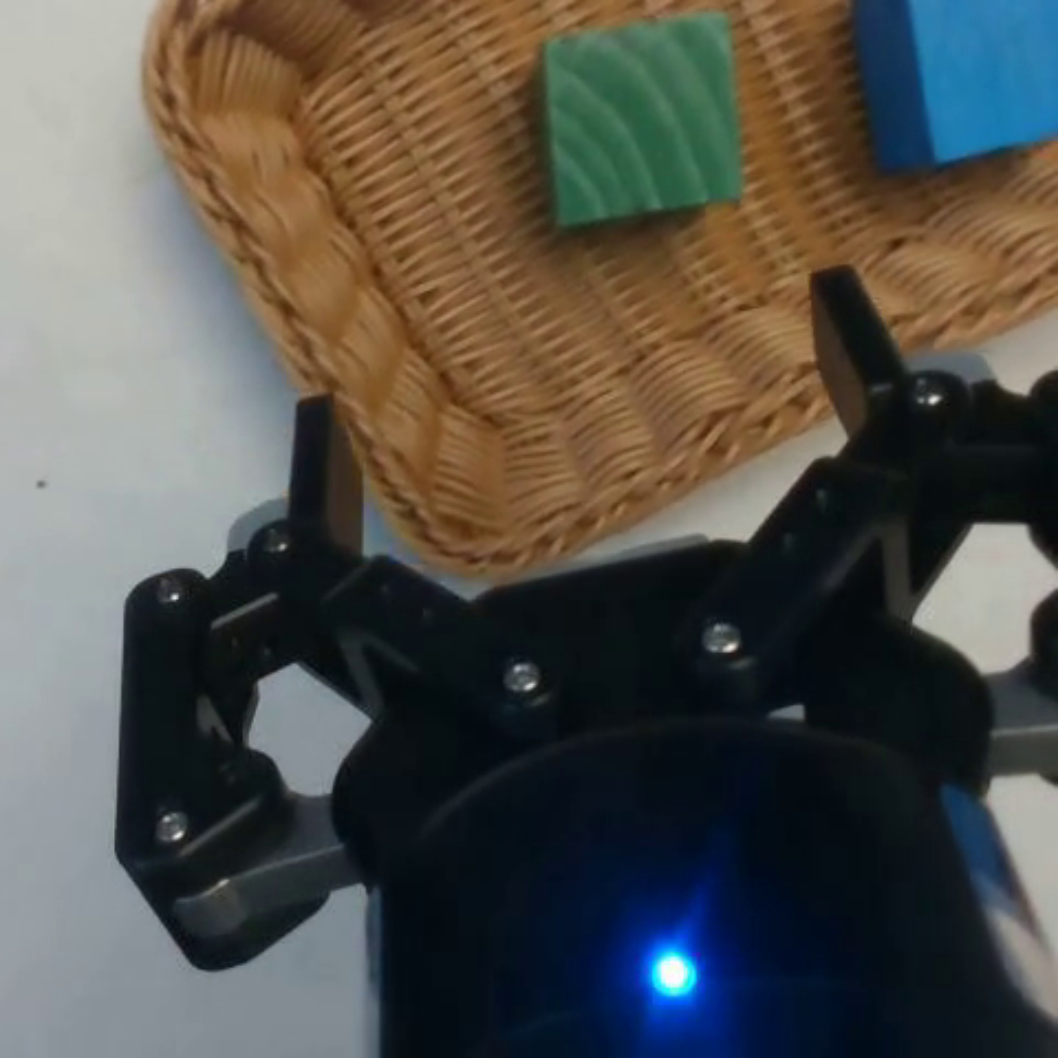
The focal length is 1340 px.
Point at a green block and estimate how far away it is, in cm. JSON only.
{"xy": [640, 98], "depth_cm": 35.6}
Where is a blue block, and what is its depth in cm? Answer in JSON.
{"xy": [957, 71], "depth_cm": 35.0}
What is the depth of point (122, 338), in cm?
45.4
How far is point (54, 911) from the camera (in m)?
0.50
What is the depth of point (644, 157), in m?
0.36
